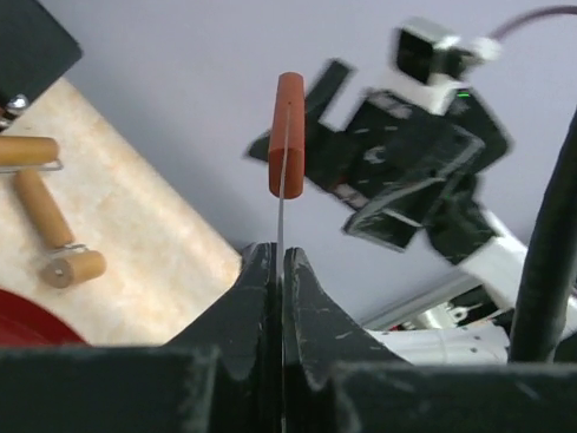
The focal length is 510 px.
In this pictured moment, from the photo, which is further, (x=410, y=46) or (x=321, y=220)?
(x=321, y=220)

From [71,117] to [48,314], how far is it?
0.318m

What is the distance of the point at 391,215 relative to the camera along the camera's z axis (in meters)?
0.367

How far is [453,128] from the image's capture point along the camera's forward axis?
367 millimetres

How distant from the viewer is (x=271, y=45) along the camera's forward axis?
2.466ft

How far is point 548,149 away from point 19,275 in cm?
79.0

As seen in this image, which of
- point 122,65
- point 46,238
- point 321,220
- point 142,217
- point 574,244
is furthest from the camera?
point 321,220

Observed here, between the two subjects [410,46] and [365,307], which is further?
[365,307]

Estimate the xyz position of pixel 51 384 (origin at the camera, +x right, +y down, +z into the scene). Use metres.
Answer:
(-0.015, 0.011, 0.033)

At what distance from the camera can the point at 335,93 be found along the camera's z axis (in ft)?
1.362

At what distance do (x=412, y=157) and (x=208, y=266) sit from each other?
1.505ft

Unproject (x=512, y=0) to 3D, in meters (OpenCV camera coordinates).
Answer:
(0.324, -0.312, 0.725)

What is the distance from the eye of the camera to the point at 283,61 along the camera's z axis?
76.6cm

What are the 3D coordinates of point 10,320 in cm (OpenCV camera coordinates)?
(-24.3, 9.0, 44.1)

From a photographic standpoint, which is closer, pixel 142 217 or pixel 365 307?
pixel 142 217

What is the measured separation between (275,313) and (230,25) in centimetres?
70.9

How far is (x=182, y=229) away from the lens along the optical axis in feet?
2.511

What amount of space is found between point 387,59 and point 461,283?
446mm

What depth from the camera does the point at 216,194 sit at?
891 mm

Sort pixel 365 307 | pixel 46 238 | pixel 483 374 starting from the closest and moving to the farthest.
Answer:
1. pixel 483 374
2. pixel 46 238
3. pixel 365 307

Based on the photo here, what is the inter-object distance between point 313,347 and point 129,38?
2.484ft

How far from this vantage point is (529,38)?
742mm

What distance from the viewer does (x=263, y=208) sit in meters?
0.911
